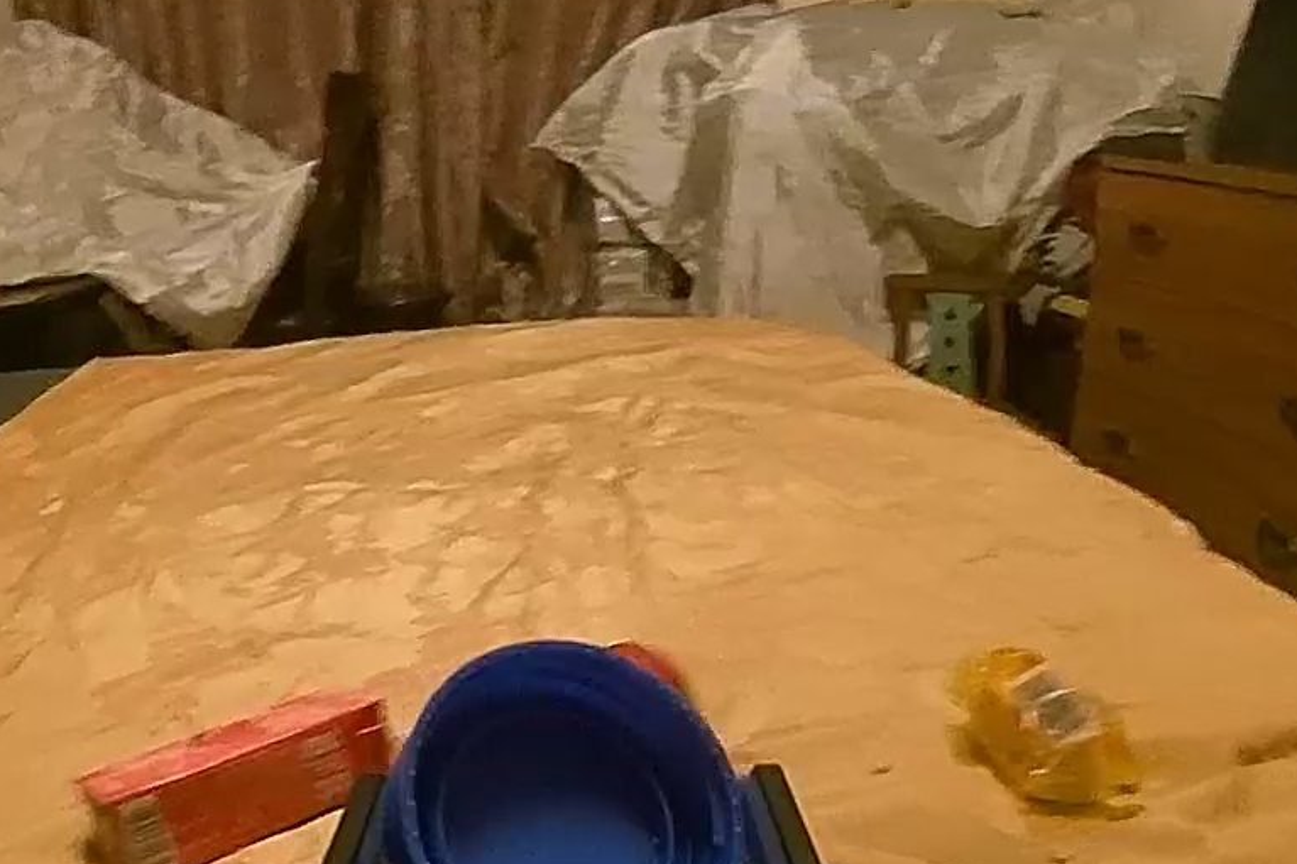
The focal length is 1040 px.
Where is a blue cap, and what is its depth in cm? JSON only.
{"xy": [560, 800], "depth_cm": 11.6}
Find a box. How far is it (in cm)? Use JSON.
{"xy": [212, 793], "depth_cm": 37.9}
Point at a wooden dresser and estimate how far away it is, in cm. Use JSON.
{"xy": [1292, 342], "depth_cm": 114.1}
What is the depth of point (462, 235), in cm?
240.8
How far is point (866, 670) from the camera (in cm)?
51.5
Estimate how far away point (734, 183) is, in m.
1.887
